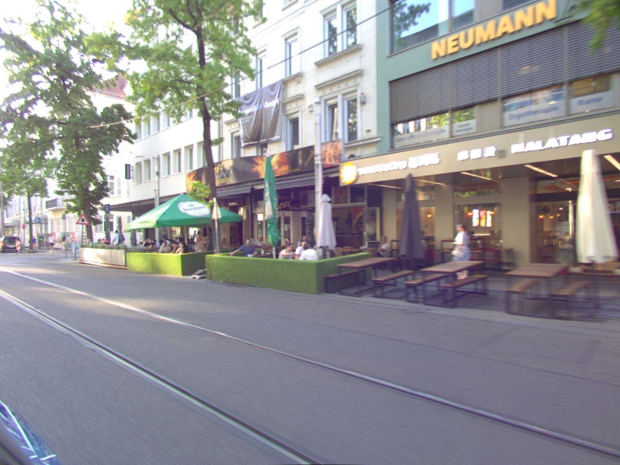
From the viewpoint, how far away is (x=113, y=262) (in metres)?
20.2

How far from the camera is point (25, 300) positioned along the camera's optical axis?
31.6 feet

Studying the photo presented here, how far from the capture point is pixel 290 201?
16.9m

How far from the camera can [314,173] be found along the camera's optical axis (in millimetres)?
14118

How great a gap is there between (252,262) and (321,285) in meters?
2.83

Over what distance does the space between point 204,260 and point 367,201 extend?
696 cm

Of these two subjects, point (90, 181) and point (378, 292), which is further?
point (90, 181)

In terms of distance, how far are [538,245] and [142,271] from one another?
1584 cm

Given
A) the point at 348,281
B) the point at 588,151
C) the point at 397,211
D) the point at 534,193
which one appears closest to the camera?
the point at 588,151

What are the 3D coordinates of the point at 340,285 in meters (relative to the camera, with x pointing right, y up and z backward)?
(0.83, -1.40, -10.51)

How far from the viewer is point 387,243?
554 inches

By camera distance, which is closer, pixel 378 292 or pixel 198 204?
pixel 378 292

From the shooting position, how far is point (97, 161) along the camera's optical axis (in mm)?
25175

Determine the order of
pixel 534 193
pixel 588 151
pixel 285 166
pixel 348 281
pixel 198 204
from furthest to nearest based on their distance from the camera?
pixel 198 204 → pixel 285 166 → pixel 534 193 → pixel 348 281 → pixel 588 151

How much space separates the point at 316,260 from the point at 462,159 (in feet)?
15.3

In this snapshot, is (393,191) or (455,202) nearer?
(455,202)

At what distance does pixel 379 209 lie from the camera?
14793 millimetres

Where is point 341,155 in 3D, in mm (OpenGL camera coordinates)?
(1130, 2598, -13426)

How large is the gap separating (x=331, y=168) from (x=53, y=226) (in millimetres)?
49869

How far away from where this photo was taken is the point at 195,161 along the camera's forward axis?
81.2ft

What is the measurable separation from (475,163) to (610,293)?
13.5ft

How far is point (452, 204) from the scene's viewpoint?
1285 centimetres

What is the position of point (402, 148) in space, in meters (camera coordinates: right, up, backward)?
(3.38, 2.95, -13.89)
